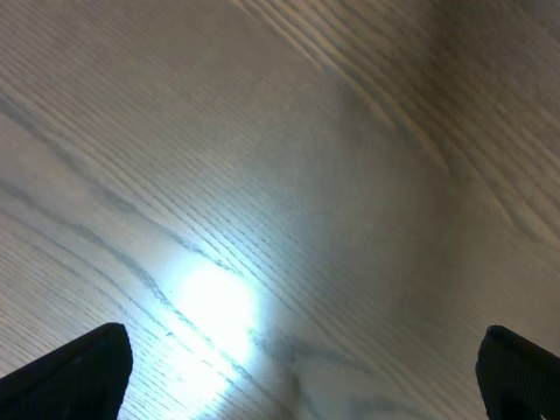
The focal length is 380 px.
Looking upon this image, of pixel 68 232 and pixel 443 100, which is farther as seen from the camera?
pixel 68 232

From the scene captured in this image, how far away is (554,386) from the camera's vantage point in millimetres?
65

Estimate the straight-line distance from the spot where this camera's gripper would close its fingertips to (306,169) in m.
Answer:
0.242

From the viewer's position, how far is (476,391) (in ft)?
1.109

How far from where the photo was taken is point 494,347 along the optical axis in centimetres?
8.6

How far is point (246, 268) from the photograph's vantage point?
338 mm

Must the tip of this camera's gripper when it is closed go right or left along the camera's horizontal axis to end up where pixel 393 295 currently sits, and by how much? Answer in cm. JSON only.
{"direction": "right", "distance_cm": 9.7}

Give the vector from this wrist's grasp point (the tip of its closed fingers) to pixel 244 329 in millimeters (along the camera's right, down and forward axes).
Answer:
(-36, 74, 249)

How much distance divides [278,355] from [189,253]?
0.400ft

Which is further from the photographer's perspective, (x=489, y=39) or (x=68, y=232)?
(x=68, y=232)

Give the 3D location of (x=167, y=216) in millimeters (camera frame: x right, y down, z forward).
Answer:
(-98, 6, 337)

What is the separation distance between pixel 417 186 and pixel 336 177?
0.070 meters

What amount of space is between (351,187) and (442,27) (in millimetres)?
153

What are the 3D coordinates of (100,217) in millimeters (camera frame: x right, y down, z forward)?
(-157, 7, 340)

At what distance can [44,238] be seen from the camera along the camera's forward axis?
0.345 metres

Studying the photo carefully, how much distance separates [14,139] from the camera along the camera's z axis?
13.27 inches

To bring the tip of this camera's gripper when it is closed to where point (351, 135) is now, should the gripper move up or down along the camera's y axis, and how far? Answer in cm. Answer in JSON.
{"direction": "up", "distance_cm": 9.7}

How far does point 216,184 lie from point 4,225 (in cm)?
19.3

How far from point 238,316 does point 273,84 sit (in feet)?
0.674

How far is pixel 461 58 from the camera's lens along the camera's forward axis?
12.20 inches

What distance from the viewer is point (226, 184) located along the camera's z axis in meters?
0.331

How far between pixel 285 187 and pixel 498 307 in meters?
0.221

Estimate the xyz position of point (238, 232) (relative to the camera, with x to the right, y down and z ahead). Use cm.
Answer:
(-3.6, 2.0, 33.5)

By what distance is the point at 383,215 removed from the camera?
0.327m
